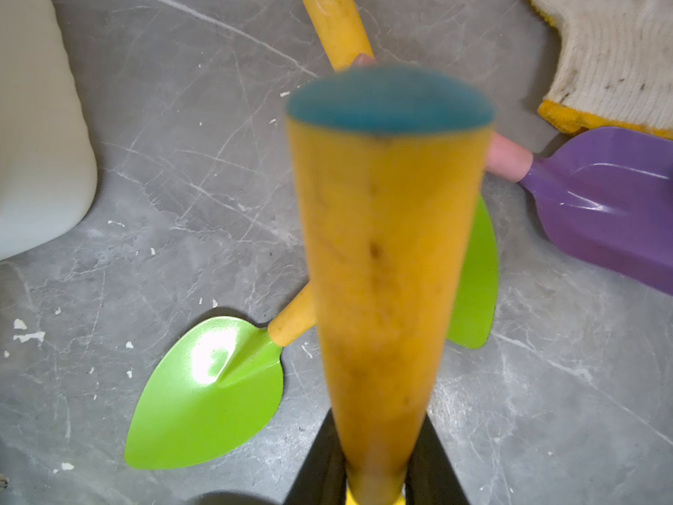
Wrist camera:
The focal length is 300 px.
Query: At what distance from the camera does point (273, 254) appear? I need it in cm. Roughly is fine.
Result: 19 cm
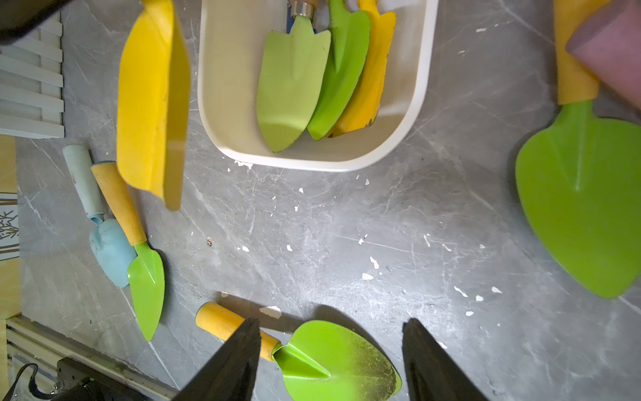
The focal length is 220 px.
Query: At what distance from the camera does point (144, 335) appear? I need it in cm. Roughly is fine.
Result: 31 cm
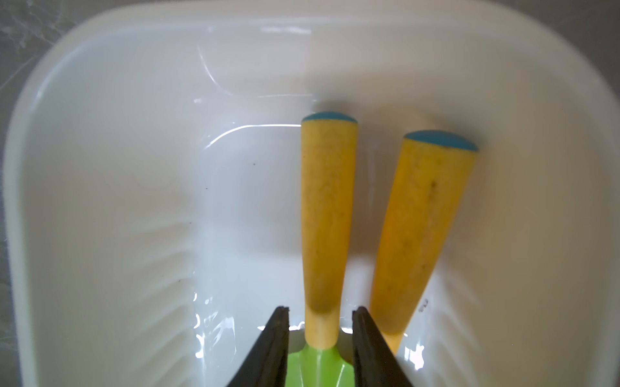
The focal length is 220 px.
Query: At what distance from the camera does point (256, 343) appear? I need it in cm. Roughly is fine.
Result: 7 cm
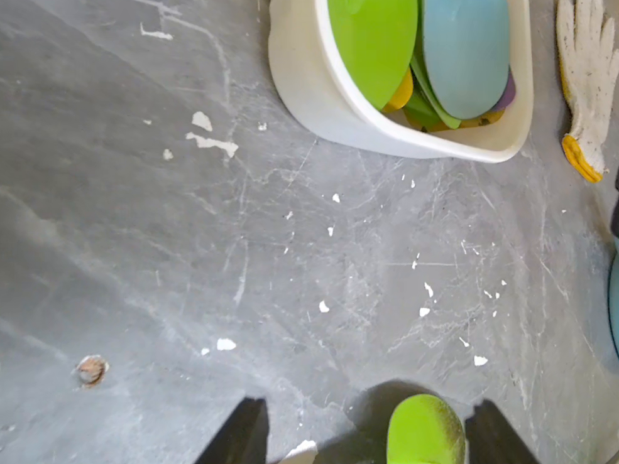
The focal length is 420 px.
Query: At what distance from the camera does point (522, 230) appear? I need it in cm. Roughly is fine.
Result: 35 cm
